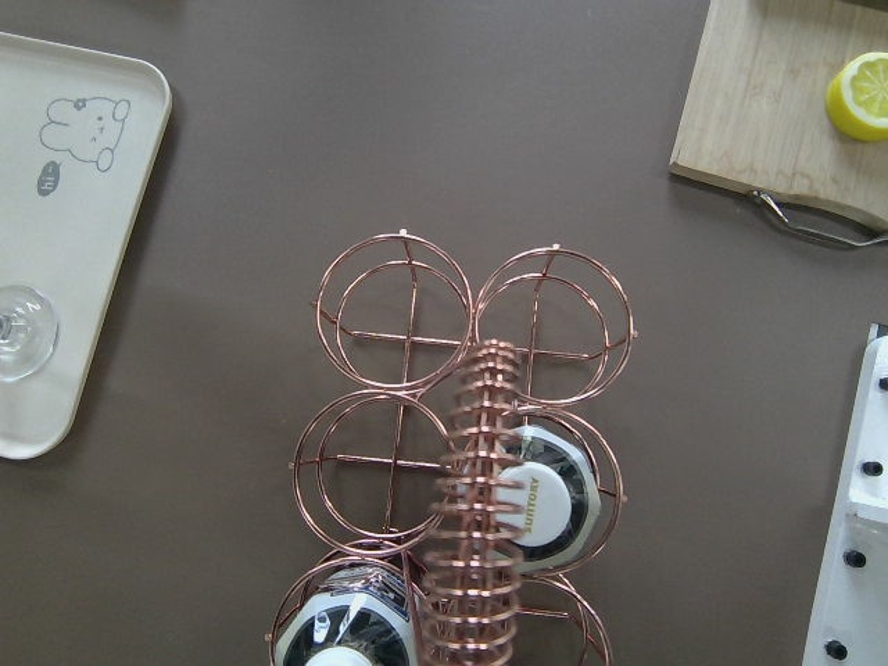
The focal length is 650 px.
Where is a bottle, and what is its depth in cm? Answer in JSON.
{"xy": [559, 489], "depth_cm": 29.5}
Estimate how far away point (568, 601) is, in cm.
43.7
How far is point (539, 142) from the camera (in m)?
0.49
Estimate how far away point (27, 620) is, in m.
0.44
